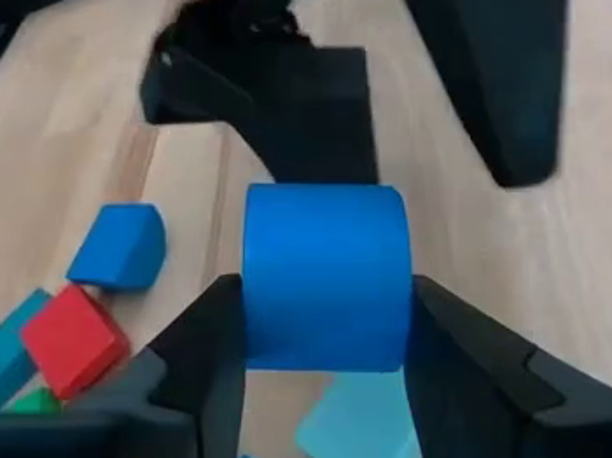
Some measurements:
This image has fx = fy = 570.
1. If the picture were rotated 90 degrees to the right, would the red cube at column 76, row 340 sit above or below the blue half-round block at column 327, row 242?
above
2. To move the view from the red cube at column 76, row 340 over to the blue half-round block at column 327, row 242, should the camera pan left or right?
right
